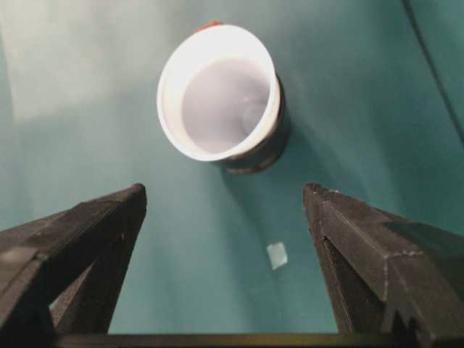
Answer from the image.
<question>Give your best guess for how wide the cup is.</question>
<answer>7.6 cm</answer>
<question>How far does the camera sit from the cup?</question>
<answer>32.3 cm</answer>
